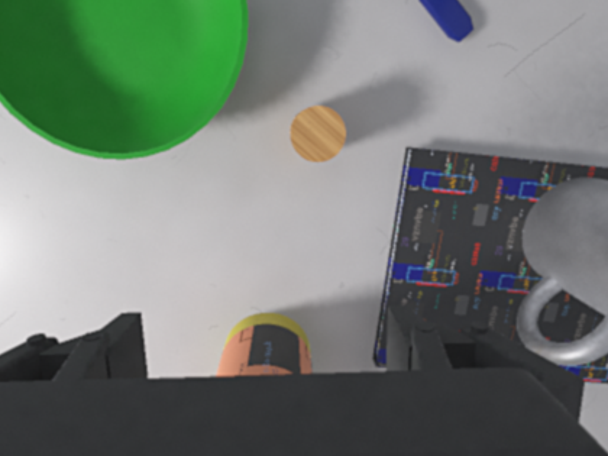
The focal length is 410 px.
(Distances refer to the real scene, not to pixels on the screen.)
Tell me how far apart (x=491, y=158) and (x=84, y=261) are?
0.246 m

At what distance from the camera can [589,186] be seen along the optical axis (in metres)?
0.219

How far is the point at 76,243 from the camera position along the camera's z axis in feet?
0.809

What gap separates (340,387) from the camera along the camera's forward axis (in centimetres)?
6.6

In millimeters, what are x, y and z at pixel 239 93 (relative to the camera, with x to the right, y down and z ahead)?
(-36, -75, 228)

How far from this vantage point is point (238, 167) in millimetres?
238

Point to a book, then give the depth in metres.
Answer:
(488, 265), 0.249 metres

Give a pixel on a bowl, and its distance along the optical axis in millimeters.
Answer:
(106, 45), 215 millimeters

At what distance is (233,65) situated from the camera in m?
0.195

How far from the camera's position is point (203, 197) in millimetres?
242

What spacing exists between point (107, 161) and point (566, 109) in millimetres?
266

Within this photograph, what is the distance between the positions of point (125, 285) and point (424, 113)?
0.679 ft

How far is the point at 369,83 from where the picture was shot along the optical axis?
0.229 m

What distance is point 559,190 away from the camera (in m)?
0.231

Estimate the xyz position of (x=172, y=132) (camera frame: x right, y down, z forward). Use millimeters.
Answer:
(-67, -49, 208)

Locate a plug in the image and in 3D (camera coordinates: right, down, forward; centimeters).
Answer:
(445, 7), at (7.4, -11.5, 21.4)

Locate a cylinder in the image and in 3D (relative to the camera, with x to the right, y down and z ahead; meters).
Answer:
(317, 133), at (0.007, -0.046, 0.202)
